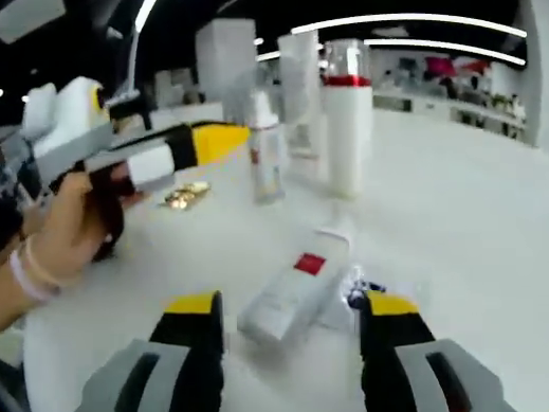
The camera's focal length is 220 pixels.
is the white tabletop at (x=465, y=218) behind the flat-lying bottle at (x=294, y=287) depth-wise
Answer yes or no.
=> Yes
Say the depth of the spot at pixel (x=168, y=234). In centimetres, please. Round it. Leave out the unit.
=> 22
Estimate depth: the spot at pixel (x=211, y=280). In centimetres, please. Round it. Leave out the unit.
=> 16
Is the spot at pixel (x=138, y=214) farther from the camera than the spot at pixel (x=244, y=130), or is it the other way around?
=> spot at pixel (x=138, y=214)
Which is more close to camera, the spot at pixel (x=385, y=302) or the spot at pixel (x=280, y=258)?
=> spot at pixel (x=385, y=302)
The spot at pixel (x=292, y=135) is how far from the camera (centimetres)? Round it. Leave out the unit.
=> 26
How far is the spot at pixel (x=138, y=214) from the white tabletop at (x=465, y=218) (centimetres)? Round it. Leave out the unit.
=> 40
